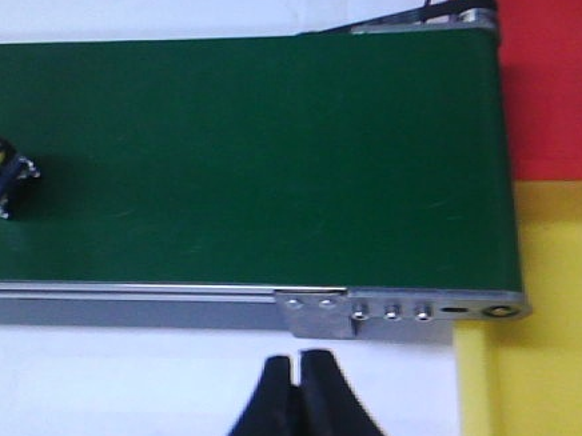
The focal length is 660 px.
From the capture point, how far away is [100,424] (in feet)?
1.16

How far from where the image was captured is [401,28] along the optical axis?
0.36 meters

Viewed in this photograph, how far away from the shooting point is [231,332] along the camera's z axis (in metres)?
0.37

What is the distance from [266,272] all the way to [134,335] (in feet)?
0.37

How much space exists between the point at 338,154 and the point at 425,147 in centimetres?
4.2

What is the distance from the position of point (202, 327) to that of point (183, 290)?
0.225 ft

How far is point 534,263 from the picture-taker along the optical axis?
358mm

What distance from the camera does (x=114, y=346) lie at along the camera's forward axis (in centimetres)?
37.2

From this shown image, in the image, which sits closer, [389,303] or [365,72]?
[389,303]

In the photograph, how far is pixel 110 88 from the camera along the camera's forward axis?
0.36 metres

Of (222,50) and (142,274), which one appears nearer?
(142,274)

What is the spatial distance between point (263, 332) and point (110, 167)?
121 millimetres

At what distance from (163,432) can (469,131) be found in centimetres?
22.0

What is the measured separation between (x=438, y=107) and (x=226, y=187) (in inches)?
4.48

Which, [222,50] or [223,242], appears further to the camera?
[222,50]

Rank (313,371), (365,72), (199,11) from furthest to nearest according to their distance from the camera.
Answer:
(199,11) → (365,72) → (313,371)

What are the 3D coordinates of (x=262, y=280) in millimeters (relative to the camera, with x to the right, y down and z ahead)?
(-13, 29, 301)

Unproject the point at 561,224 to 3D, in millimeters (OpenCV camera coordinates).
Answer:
(149, 4, 365)

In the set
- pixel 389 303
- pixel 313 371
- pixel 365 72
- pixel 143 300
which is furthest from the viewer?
pixel 365 72

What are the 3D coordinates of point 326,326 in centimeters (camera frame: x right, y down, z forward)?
(1.8, 5.5, 33.5)

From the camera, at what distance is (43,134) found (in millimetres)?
356

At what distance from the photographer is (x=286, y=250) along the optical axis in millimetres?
307

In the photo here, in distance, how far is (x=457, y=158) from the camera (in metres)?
0.32
